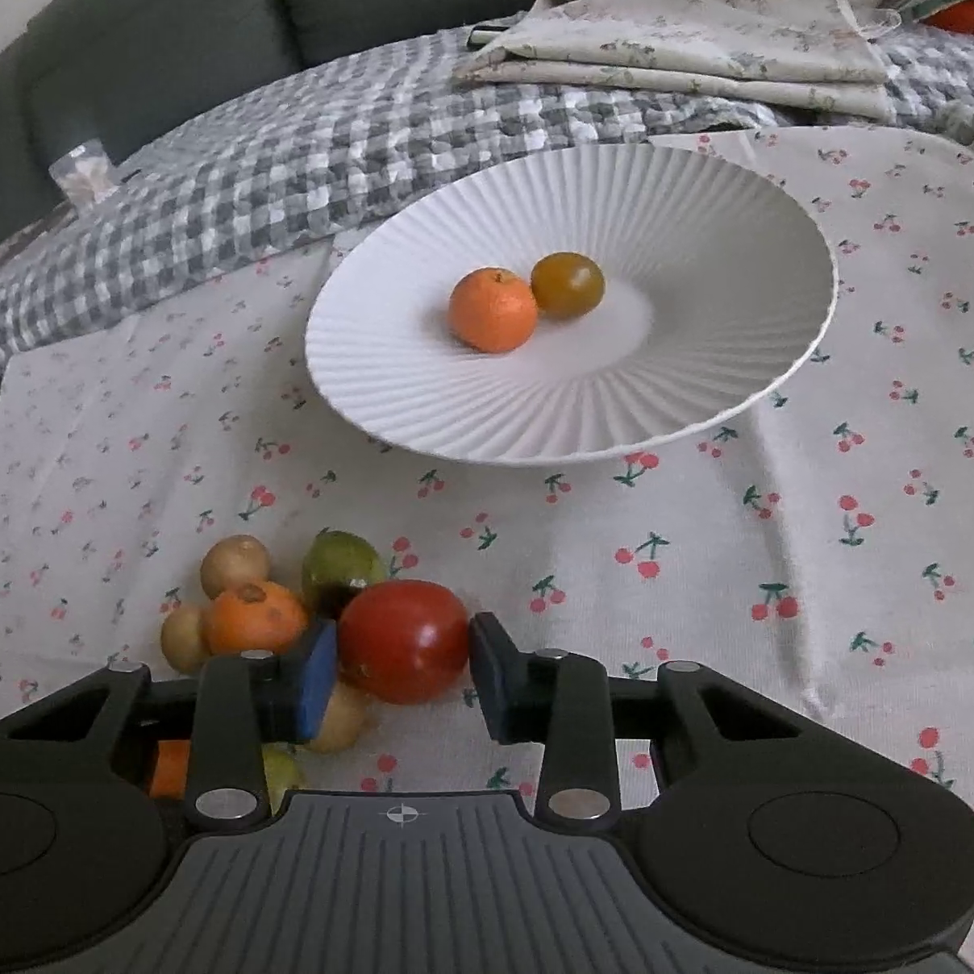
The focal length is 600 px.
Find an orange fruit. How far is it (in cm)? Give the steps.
Position in the image: (490, 305)
Endpoints: (448, 310), (537, 310)
Apparent span = 537 − 448 = 89 px
Physical span ≈ 3.6 cm
Distance from the camera = focal length × physical span / apparent span = 600 × 3.6 / 89 = 24.3 cm
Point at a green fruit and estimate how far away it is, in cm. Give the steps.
Position in the image: (343, 564)
Endpoints: (304, 596), (367, 542)
Apparent span = √((367 − 304)² + (596 − 542)²) = 83 px
Physical span ≈ 2.7 cm
Distance from the camera = focal length × physical span / apparent span = 600 × 2.7 / 83 = 19.5 cm
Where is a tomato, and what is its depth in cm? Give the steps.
Position in the image: (401, 633)
Endpoints: (403, 580), (403, 704)
Apparent span = 704 − 580 = 124 px
Physical span ≈ 3.0 cm
Distance from the camera = focal length × physical span / apparent span = 600 × 3.0 / 124 = 14.5 cm
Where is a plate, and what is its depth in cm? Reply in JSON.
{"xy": [718, 273], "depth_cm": 21.2}
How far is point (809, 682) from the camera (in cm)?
12.8
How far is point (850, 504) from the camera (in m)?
0.152
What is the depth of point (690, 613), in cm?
15.6
